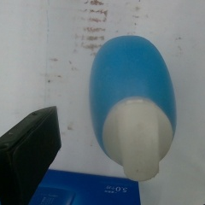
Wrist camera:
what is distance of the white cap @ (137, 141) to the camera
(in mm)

77 mm

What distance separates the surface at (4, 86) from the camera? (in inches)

11.0 in

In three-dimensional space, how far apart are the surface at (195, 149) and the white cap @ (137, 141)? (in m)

0.250 m

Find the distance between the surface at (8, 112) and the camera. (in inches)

11.4 in

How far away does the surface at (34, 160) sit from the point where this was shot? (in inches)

3.0 in

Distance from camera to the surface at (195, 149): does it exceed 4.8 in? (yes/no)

Yes

